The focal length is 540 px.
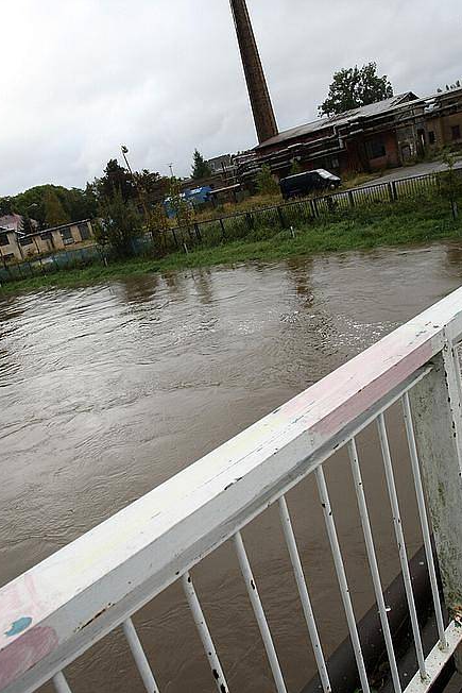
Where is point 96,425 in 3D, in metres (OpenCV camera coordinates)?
(-1.60, 0.94, 6.48)

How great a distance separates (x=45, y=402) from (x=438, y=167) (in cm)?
2428

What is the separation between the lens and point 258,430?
0.99 metres

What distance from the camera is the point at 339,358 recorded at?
684 cm

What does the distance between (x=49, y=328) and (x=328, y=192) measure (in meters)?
15.6

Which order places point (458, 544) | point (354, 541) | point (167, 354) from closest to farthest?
1. point (458, 544)
2. point (354, 541)
3. point (167, 354)

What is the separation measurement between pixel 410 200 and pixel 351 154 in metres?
18.5

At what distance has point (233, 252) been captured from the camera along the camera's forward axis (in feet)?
61.0

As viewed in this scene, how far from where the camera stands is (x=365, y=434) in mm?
4690

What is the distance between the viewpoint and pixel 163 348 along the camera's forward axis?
9402mm

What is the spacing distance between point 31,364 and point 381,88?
194 feet

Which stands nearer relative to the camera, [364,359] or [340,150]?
[364,359]

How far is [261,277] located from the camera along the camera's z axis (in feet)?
45.3

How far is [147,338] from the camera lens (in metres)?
10.4

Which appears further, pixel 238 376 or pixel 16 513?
pixel 238 376

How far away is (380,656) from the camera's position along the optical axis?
5.50 ft

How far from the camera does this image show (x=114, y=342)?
10661mm

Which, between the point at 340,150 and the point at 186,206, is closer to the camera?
the point at 186,206

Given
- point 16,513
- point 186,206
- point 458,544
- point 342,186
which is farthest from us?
point 342,186

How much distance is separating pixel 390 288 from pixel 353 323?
187 centimetres

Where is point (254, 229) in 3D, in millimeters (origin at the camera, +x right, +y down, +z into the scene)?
(870, -4387, 20265)

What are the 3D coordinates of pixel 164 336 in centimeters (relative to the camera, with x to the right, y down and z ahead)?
(-126, -19, 1023)

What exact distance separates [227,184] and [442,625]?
42.4m
